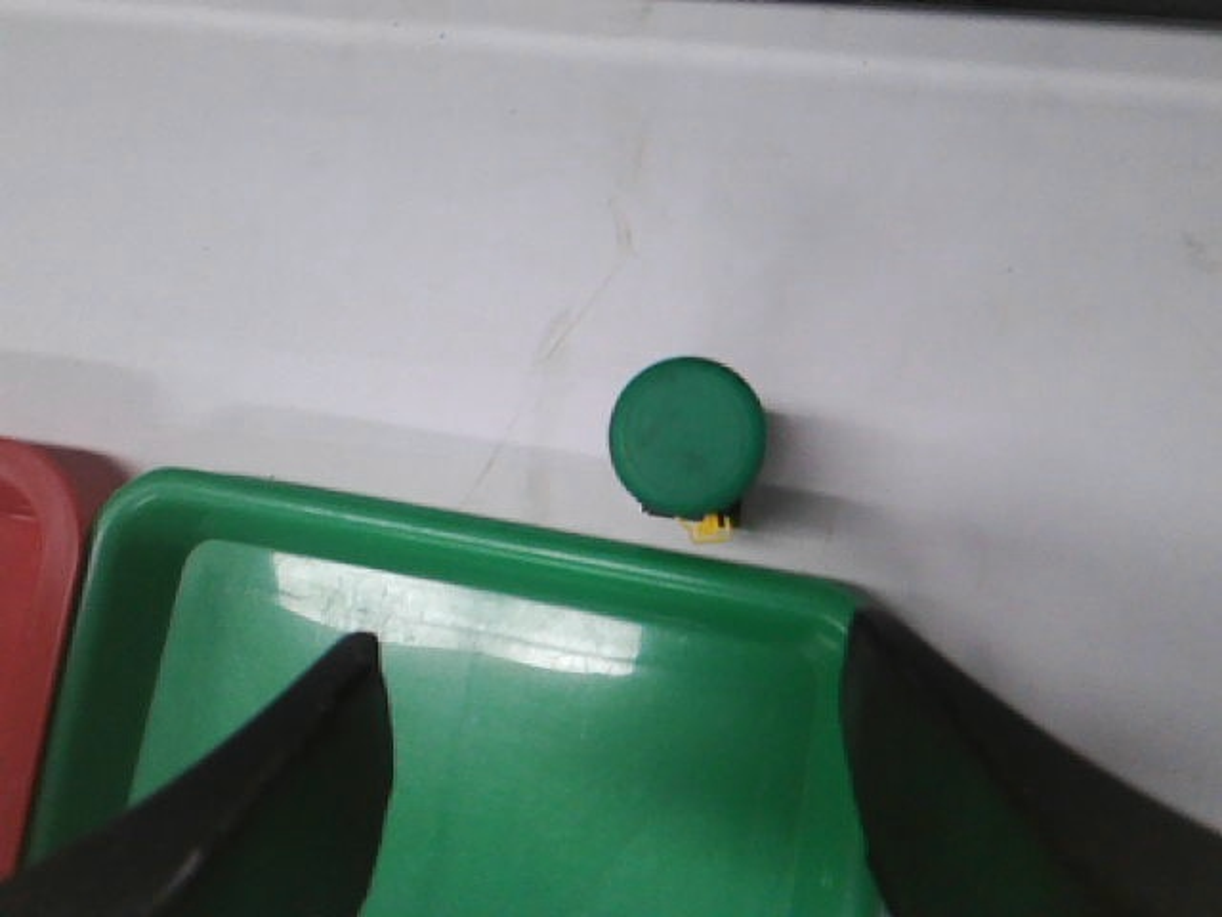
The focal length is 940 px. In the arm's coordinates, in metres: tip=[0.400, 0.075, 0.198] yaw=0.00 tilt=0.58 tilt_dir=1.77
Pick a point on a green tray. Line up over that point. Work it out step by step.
Green tray: at (617, 715)
Where the gripper would land: (702, 655)
Error right in the picture ≈ -0.027 m
Error up in the picture ≈ -0.018 m
Picture right, in the arm's axes = (cos(yaw), sin(yaw)) = (cos(0.00), sin(0.00)) = (1.000, 0.000)
Picture up, in the arm's axes = (-sin(yaw), cos(yaw)) = (0.000, 1.000)
Move = error right · picture right + error up · picture up = -0.027 · (1.000, 0.000) + (-0.018) · (0.000, 1.000) = (-0.027, -0.018) m
Goal = tip + move = (0.400, 0.075) + (-0.027, -0.018) = (0.373, 0.057) m
Distance to move = √((-0.027)² + (-0.018)²) = 0.032 m
Already lined up (within 0.02 m)? 0.032 ≥ 0.02, so no
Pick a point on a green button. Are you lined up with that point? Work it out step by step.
Green button: at (690, 428)
Where the gripper would land: (702, 655)
Error right in the picture ≈ 0.003 m
Error up in the picture ≈ 0.054 m
Picture right, in the arm's axes = (cos(yaw), sin(yaw)) = (cos(0.00), sin(0.00)) = (1.000, 0.000)
Picture up, in the arm's axes = (-sin(yaw), cos(yaw)) = (0.000, 1.000)
Move = error right · picture right + error up · picture up = 0.003 · (1.000, 0.000) + 0.054 · (0.000, 1.000) = (0.003, 0.054) m
Goal = tip + move = (0.400, 0.075) + (0.003, 0.054) = (0.403, 0.129) m
Distance to move = √(0.003² + 0.054²) = 0.054 m
Lined up (within 0.02 m)? 0.054 ≥ 0.02, so no
